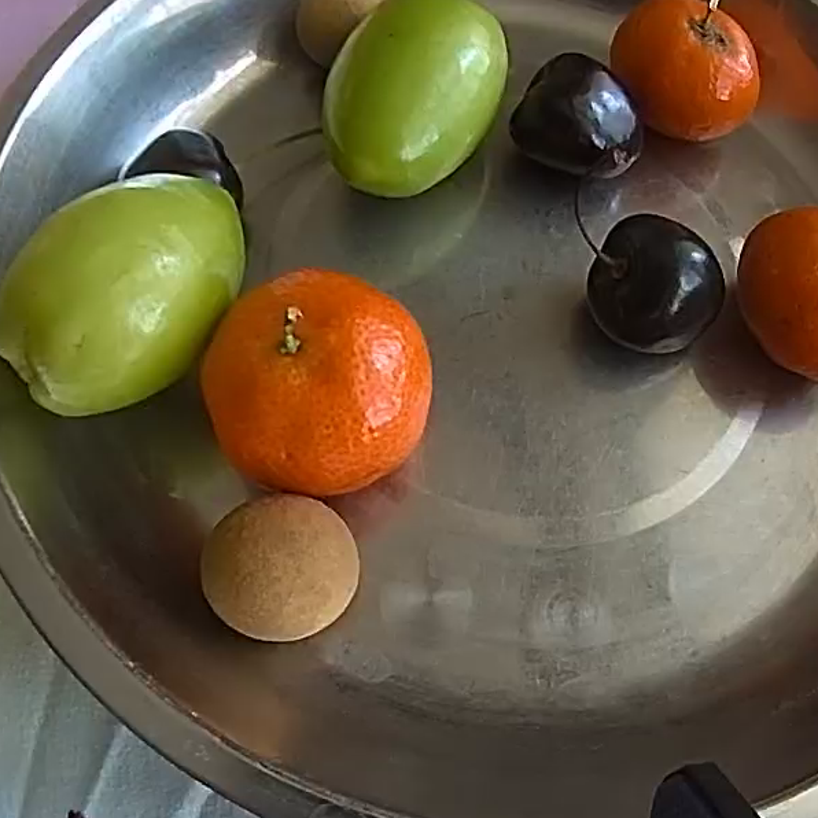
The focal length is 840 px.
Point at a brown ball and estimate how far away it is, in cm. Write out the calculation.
Location: (282, 566)
Edge pixels: (201, 568), (358, 568)
Size in the image = 358 - 201 = 157 px
Physical size ~ 2.7 cm
Depth = focal length * physical size / size in the image = 840 * 2.7 / 157 = 14.4 cm
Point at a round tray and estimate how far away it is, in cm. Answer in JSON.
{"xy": [625, 566], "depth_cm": 15.6}
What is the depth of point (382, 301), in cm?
14.3
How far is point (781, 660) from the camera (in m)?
0.14
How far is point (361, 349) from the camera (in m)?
0.14
